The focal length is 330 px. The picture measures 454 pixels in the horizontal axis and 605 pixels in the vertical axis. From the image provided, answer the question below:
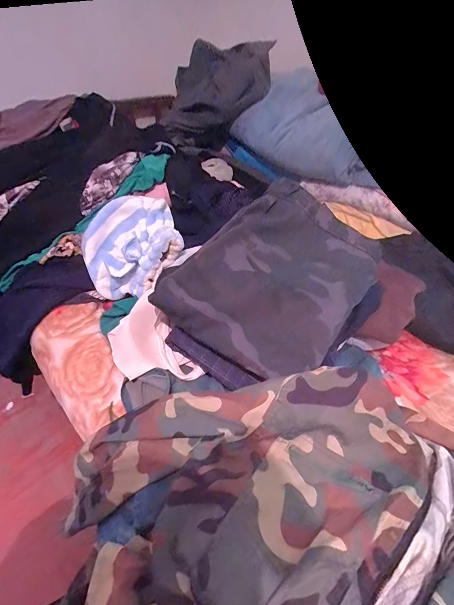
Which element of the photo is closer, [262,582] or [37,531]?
[262,582]

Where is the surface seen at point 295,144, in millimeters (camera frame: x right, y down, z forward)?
(200, -466, 959)

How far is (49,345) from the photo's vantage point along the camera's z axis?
65.3 centimetres

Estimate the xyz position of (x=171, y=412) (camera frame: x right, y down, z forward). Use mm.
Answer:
(-78, 155, 459)

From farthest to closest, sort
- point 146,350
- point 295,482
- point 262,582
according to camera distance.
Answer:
point 146,350 > point 295,482 > point 262,582

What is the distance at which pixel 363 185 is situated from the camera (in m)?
0.948

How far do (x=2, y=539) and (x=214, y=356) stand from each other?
96.0 centimetres

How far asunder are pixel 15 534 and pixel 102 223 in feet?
3.095

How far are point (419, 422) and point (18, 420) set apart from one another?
4.242 feet

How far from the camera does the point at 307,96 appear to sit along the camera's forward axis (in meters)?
1.094

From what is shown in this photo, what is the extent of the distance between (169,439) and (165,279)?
231 mm

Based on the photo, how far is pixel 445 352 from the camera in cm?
69.9

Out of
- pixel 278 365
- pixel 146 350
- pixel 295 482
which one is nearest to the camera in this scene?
pixel 295 482

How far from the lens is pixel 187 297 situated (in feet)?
1.628

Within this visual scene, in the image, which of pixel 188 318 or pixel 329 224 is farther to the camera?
pixel 329 224

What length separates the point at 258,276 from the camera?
0.519 m

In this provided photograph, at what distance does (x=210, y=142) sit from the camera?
3.766ft

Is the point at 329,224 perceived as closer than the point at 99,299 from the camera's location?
Yes

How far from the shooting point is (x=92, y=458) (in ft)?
1.602

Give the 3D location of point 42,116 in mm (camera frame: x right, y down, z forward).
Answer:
(-466, -470, 825)

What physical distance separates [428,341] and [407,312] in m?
0.155

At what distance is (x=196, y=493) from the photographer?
0.383m

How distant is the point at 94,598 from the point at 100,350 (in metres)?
0.359
